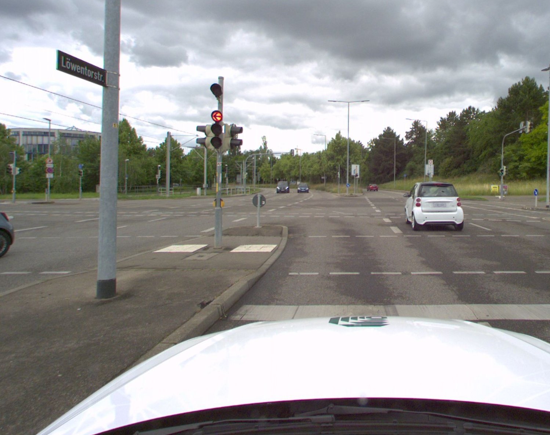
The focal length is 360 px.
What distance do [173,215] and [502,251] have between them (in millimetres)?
15650

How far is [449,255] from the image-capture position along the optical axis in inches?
270

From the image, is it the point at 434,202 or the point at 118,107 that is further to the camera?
the point at 434,202

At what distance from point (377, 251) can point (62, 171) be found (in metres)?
53.5

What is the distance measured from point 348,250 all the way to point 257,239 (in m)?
2.77

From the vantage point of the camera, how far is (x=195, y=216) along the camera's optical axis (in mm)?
17897

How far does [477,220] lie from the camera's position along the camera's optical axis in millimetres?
12930

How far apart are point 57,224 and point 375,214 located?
13.3 metres

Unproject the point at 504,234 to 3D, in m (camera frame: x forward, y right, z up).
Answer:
(9.03, 6.46, -0.55)

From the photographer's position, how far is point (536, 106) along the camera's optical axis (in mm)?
43462

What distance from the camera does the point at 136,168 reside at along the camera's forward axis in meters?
57.4

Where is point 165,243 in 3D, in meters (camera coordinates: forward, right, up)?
(10.02, -2.62, -0.61)

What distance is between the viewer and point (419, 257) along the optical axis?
682 centimetres

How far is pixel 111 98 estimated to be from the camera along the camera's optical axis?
4.75m

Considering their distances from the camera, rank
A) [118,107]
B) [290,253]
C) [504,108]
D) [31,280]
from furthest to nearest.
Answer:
[504,108] → [290,253] → [31,280] → [118,107]

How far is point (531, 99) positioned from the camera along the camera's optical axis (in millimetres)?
42234

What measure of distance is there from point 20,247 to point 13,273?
2245mm

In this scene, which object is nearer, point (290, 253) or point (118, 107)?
point (118, 107)

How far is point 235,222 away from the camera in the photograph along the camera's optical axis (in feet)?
47.4

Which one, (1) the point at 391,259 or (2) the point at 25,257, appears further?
(2) the point at 25,257

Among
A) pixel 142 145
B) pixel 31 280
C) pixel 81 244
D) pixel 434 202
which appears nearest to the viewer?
pixel 31 280

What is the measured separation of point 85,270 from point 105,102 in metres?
3.56

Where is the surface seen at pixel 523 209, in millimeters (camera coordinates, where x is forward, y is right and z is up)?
(17345, 13709, 282)
